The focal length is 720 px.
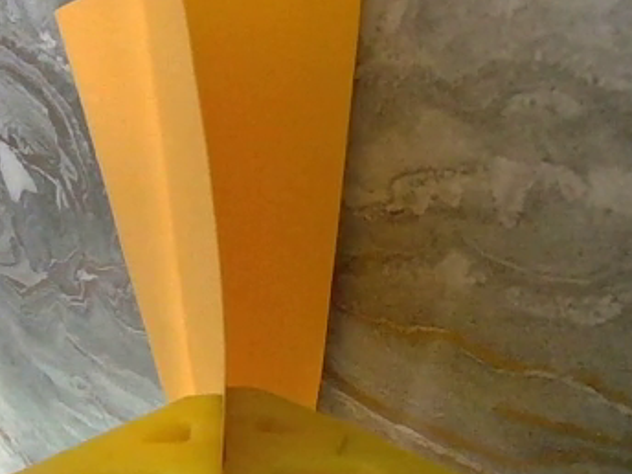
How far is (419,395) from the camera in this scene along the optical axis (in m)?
0.112

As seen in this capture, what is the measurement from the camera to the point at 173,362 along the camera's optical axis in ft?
0.492

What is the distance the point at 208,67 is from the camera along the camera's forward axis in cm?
9.2

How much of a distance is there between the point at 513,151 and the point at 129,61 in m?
0.068

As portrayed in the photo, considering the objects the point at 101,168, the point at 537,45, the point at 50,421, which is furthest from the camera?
the point at 50,421

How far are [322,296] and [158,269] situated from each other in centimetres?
4.4

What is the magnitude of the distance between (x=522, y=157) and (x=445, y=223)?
0.015 m

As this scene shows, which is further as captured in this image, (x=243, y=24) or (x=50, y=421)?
(x=50, y=421)

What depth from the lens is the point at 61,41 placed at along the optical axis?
142 mm

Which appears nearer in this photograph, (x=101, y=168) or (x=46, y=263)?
(x=101, y=168)

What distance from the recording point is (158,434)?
8.1 cm

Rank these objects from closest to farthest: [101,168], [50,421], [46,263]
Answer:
[101,168] → [46,263] → [50,421]

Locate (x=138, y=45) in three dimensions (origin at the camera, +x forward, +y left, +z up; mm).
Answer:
(114, 29, 32)

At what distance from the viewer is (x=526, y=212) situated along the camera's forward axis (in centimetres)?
8.5

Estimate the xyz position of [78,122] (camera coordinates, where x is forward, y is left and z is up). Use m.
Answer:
(0.152, 0.052, 0.025)

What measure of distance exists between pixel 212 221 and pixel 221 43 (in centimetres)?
3.2

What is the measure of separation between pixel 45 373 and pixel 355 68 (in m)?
0.196

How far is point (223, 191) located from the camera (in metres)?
0.101

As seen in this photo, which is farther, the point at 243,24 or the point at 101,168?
the point at 101,168

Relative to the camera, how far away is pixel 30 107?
0.545 ft

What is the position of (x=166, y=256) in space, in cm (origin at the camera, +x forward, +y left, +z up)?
(13.5, 2.8, -0.4)

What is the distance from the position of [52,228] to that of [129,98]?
0.077 m

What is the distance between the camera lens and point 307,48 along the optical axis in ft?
0.289
